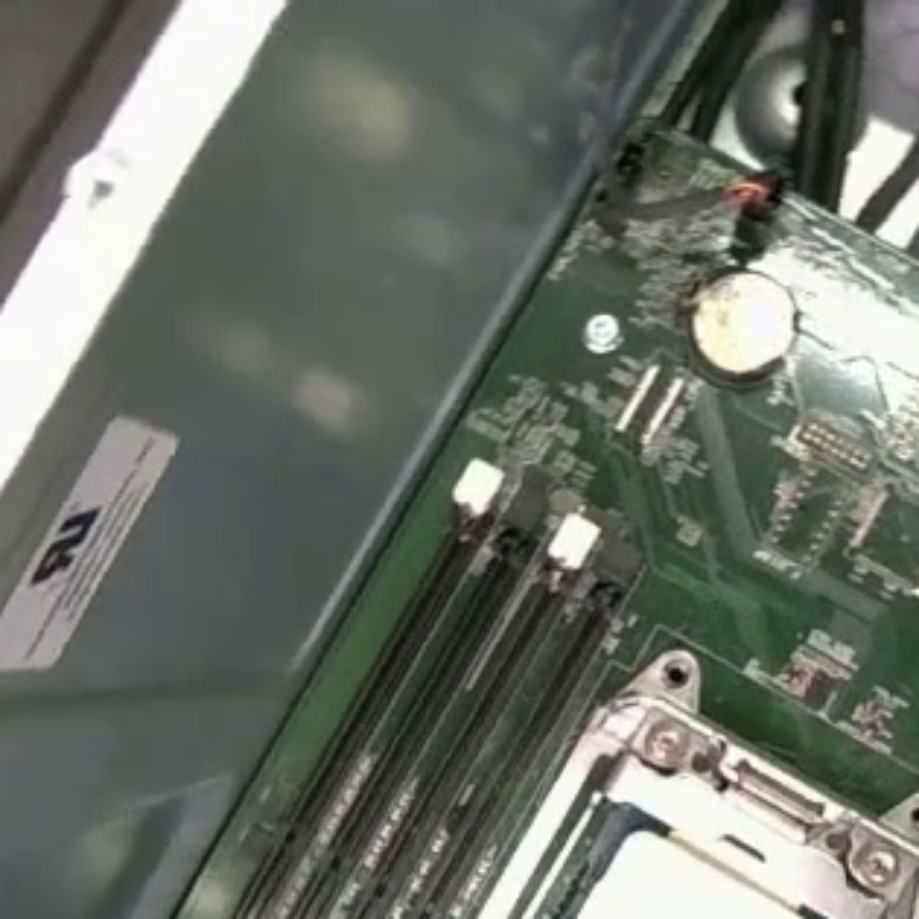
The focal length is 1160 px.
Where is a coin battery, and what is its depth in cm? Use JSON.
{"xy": [742, 325], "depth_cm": 22.5}
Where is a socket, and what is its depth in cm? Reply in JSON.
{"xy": [541, 891], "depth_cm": 22.2}
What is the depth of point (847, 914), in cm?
21.9
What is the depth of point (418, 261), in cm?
17.2
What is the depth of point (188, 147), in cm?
8.3
